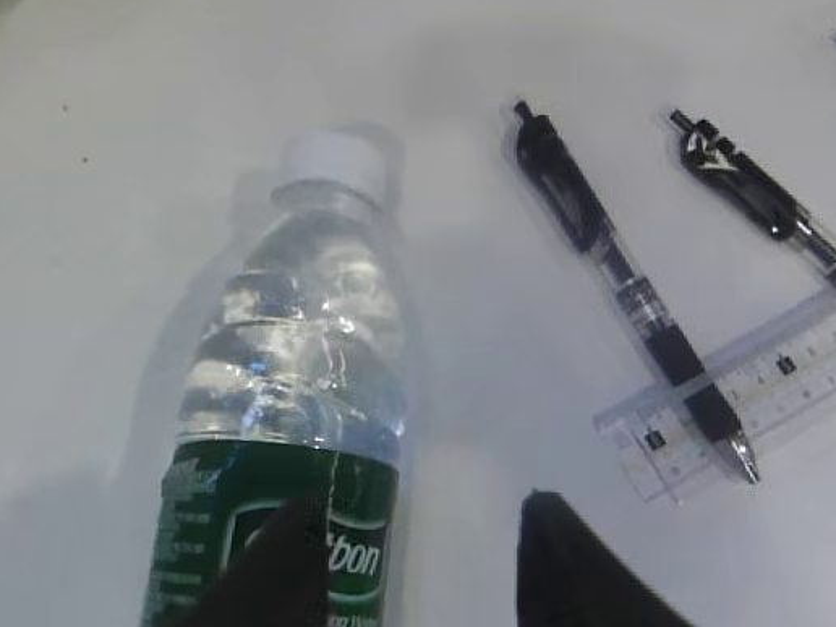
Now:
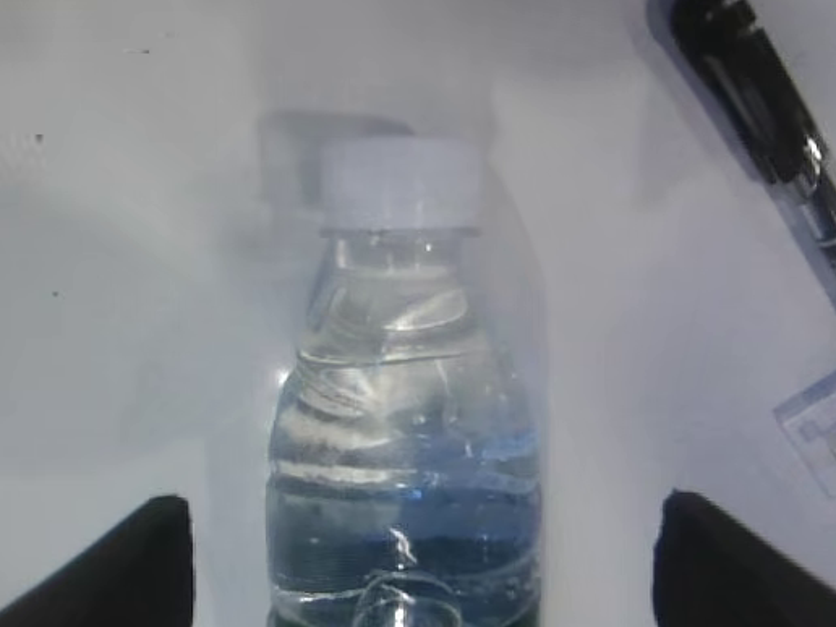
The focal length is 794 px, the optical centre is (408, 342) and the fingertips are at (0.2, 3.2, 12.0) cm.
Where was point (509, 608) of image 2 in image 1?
[377, 445]
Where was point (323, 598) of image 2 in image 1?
[221, 406]
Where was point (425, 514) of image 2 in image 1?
[317, 347]
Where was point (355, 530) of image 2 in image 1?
[260, 351]
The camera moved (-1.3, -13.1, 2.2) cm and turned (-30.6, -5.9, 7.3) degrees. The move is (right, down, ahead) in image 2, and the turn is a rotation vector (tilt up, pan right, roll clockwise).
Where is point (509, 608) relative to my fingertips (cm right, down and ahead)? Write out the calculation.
In image 1: (377, 445)
Lens distortion: small
Without the rotation = (377, 445) rotated by (30.6, 5.9, -7.3) degrees = (447, 0)
Parallax in y = 0 - 608 = -608 px
Pixels from centre = 0 - 342 = -342 px
Depth = (focal length * move down - pixels from centre * move ahead) / parallax = (794 * (-13.1) - (-342) * 2.2) / (-608) = (-10401.4 - (-752.4)) / (-608) = -9649 / (-608) = 15.9 cm
Right of the camera = (x - centre x) * depth / focal length = (509 - 408) * 15.9 / 794 = 2.0 cm
Down from the camera = (y - centre y) * depth / focal length = (608 - 342) * 15.9 / 794 = 5.3 cm
Offset = (right, down, depth) - fingertips = (2.0, 5.3, 15.9) - (0.2, 3.2, 12.0) = (1.8, 2.1, 3.9) cm
Is that point where the fingertips would close? no
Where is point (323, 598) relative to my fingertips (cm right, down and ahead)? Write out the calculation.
In image 1: (221, 406)
Lens distortion: small
Without the rotation = (221, 406) rotated by (30.6, 5.9, -7.3) degrees = (274, -20)
Parallax in y = -20 - 598 = -618 px
Pixels from centre = -20 - 342 = -362 px
Depth = (focal length * move down - pixels from centre * move ahead) / parallax = (794 * (-13.1) - (-362) * 2.2) / (-618) = (-10401.4 - (-796.4)) / (-618) = -9605 / (-618) = 15.5 cm
Right of the camera = (x - centre x) * depth / focal length = (323 - 408) * 15.5 / 794 = -1.7 cm
Down from the camera = (y - centre y) * depth / focal length = (598 - 342) * 15.5 / 794 = 5.0 cm
Offset = (right, down, depth) - fingertips = (-1.7, 5.0, 15.5) - (0.2, 3.2, 12.0) = (-1.9, 1.8, 3.5) cm
Is that point where the fingertips would close? no
